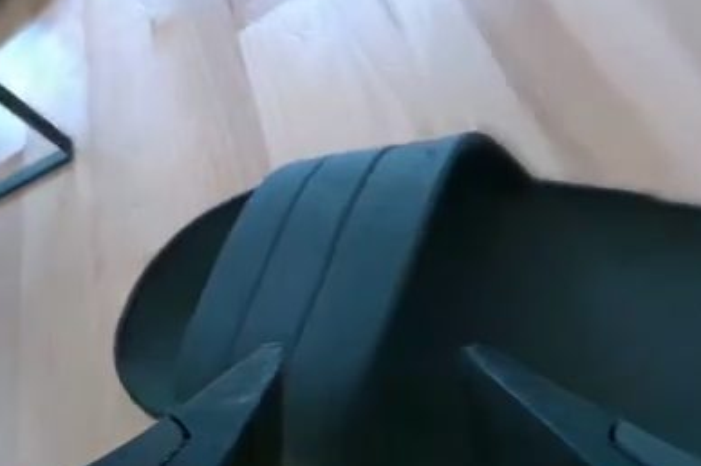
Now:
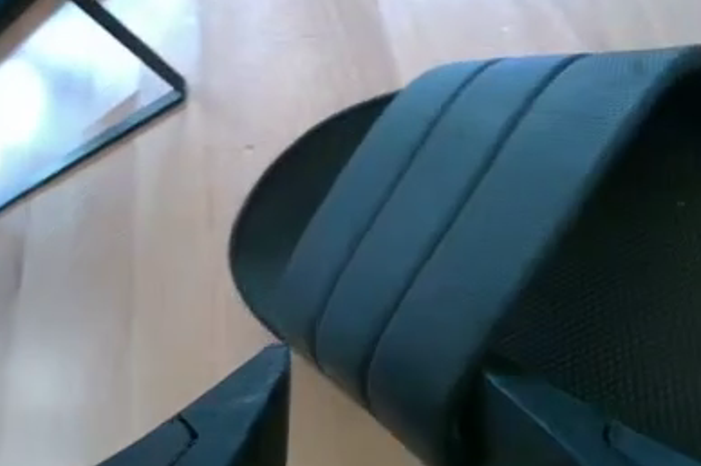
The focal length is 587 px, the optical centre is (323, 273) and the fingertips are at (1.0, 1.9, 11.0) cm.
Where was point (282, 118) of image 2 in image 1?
[167, 181]
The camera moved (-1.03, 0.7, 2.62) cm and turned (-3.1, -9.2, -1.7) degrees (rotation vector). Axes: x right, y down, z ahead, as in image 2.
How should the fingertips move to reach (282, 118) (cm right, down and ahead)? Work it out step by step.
In image 1: (167, 181)
Lens distortion: small
With the camera's turn undone = (167, 181) rotated by (3.1, 9.2, 1.7) degrees = (267, 148)
Shift in y = 148 - 118 = 30 px
Pixels from centre = 148 - 273 = -125 px
Depth = (focal length * move down - pixels from centre * move ahead) / shift = (587 * 0.7 - (-125) * 2.62) / 30 = (410.9 - (-327.5)) / 30 = 738.4 / 30 = 24.6 cm
Right of the camera = (x - centre x) * depth / focal length = (282 - 323) * 24.6 / 587 = -1.7 cm
Down from the camera = (y - centre y) * depth / focal length = (118 - 273) * 24.6 / 587 = -6.5 cm
Offset = (right, down, depth) - fingertips = (-1.7, -6.5, 24.6) - (1.0, 1.9, 11.0) = (-2.7, -8.4, 13.6) cm
Between the fingers? no
